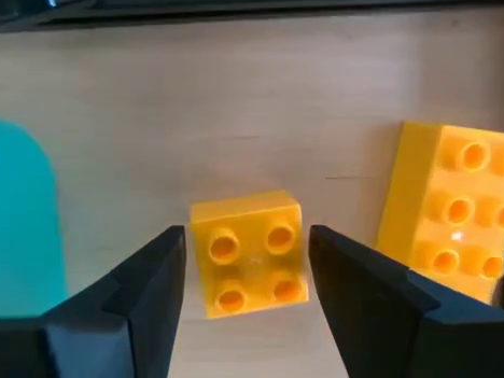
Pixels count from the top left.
**Question:** Suppose the longer yellow plastic brick at <466, 168> and the small square yellow plastic brick at <246, 227> swapped spots. In the image, which side of the longer yellow plastic brick at <466, 168> would the small square yellow plastic brick at <246, 227> then be on: right or left?
**Answer:** Right

**Question:** If the longer yellow plastic brick at <466, 168> drifted to the left in the image and the small square yellow plastic brick at <246, 227> didn't move, would the two get closer horizontally?
**Answer:** Yes

**Question:** Calling sorted(objects, key=lambda o: o.y) on pixel coordinates with y pointing down, which is last, the small square yellow plastic brick at <246, 227> or the longer yellow plastic brick at <466, 168>?
**Answer:** The small square yellow plastic brick

